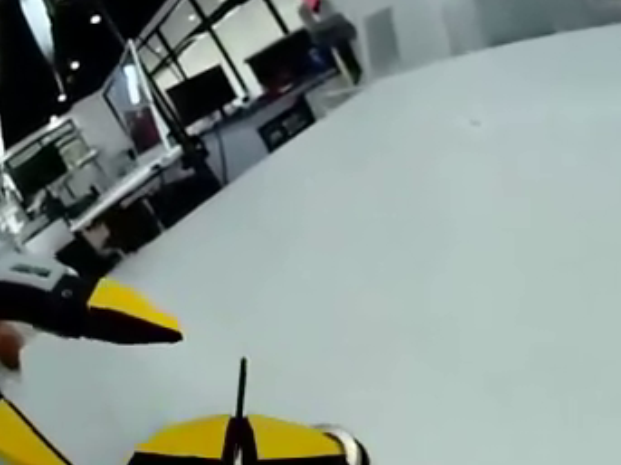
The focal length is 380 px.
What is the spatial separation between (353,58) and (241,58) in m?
1.635

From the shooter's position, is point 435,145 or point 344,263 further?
point 435,145

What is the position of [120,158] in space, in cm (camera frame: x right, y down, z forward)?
(-226.6, -90.4, 414.9)

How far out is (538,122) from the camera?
384mm

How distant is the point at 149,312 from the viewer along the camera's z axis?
166 millimetres

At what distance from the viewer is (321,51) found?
2.302 meters

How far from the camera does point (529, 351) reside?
0.543ft

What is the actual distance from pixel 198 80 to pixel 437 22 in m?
1.628

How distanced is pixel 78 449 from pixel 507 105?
0.616 m

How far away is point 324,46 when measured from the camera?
2247 mm

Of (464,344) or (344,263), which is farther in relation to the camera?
(344,263)

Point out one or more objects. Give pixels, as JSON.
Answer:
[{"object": "ring", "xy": [359, 453]}]

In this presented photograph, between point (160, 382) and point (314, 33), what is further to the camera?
point (314, 33)

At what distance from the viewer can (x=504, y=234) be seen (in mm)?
255

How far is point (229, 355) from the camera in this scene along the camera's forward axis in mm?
270

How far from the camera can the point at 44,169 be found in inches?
106.80

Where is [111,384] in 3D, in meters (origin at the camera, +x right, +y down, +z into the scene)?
(-0.172, 0.139, 0.289)

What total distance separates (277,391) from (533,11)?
8.084 ft
